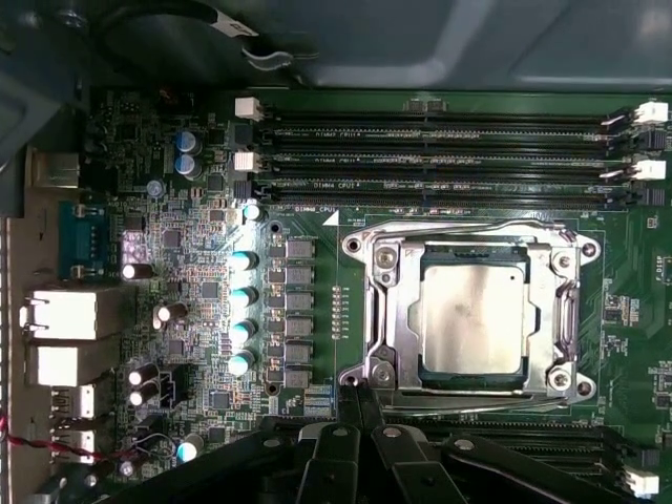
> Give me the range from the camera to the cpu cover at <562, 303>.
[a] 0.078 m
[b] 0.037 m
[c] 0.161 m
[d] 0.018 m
[c]
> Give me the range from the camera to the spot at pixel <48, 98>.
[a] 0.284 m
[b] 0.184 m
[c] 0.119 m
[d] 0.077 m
[c]
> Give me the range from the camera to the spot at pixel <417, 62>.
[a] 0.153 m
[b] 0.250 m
[a]
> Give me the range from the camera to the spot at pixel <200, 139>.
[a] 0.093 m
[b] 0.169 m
[b]
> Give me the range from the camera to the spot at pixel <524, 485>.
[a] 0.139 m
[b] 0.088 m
[b]
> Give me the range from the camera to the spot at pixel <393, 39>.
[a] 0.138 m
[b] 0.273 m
[a]
